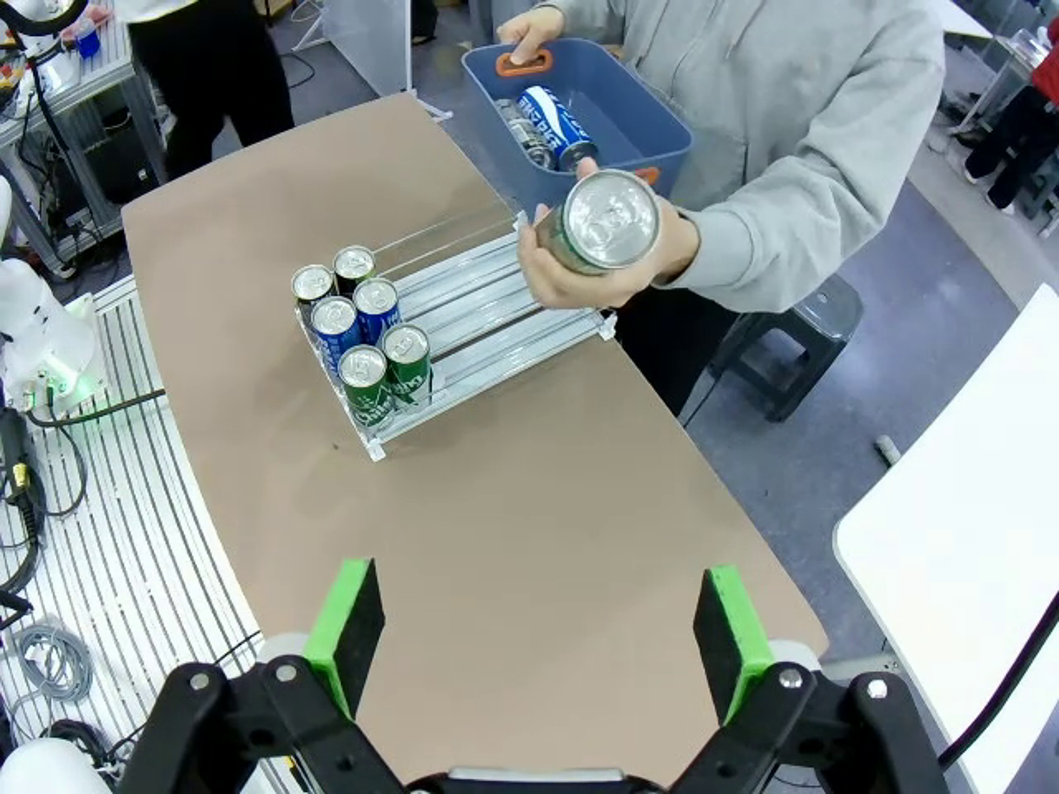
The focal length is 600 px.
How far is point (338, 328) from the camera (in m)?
0.63
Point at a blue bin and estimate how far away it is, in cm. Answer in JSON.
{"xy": [637, 133], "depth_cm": 67.6}
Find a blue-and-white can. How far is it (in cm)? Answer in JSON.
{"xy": [336, 330], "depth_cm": 63.3}
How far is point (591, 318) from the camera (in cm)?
83.8
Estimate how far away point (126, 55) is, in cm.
126.4
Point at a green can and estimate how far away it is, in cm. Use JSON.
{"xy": [406, 346], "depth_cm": 63.4}
